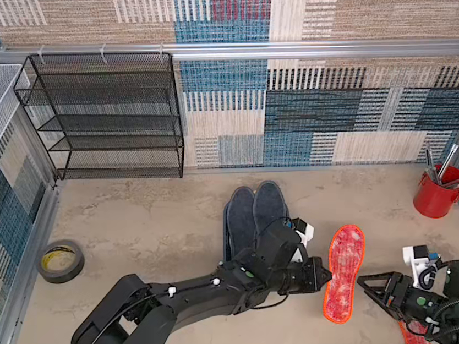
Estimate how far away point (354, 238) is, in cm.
93.9
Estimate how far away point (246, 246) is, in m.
1.02
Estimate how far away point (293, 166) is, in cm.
127.7
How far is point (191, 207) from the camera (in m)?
1.15
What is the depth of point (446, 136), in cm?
119.6
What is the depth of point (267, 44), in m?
0.97
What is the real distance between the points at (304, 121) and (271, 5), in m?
0.34
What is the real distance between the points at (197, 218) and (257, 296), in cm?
48.0
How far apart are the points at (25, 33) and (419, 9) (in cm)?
87.1
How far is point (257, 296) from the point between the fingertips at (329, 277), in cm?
25.3
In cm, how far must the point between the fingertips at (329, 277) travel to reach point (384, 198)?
40.5
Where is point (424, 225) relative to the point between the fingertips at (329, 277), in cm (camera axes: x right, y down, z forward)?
31.0, -10.0, 24.3
